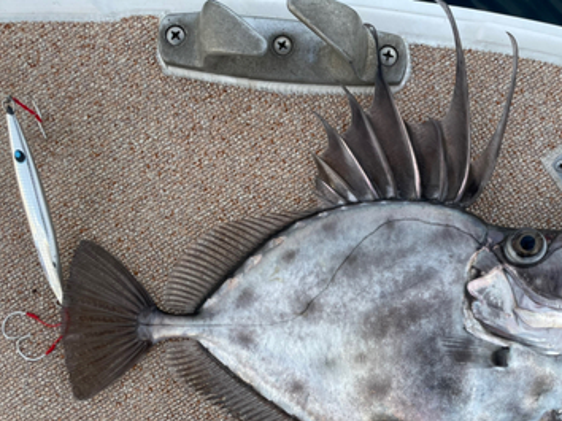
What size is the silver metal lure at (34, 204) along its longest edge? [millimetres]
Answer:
154
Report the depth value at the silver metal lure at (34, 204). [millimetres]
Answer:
584
